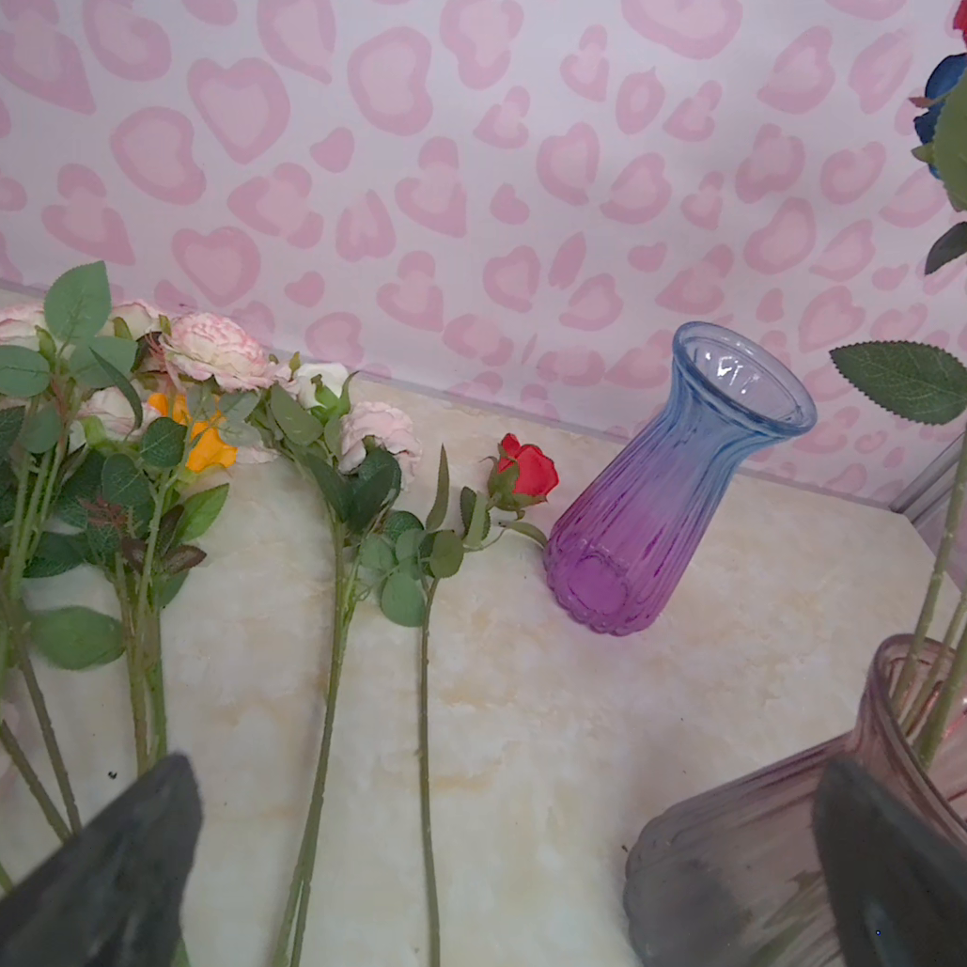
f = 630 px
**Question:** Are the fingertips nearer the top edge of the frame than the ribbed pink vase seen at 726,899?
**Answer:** yes

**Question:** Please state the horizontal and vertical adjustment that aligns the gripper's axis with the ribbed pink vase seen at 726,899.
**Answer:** right 4.4 inches / down 9.3 inches

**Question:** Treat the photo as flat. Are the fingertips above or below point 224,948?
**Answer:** above

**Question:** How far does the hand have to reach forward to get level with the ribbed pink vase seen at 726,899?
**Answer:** 4.5 inches

